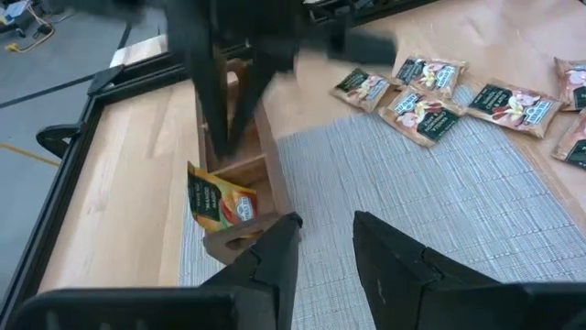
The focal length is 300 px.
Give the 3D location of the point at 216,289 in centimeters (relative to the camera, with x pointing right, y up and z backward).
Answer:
(-0.9, -1.5, -3.5)

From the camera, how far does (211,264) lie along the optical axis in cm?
30.4

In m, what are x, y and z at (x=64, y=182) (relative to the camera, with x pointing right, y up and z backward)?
(-0.325, -0.021, -0.412)

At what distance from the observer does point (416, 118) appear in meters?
0.33

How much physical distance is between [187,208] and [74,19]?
13.327 ft

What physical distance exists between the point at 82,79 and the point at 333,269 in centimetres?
292.5

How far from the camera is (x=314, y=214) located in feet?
1.00

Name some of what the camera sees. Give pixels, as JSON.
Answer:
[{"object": "wooden tray", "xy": [240, 240]}]

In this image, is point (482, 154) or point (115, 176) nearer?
point (482, 154)

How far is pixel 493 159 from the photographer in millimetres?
286

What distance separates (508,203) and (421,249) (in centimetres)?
24.6

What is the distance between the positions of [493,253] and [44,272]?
48.1cm

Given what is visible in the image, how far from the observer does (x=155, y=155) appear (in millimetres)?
416

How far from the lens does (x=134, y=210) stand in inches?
14.56

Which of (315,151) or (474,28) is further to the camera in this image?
(474,28)

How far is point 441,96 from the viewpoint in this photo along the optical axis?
0.34 m

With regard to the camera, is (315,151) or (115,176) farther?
(115,176)

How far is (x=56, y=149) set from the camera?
0.47 metres
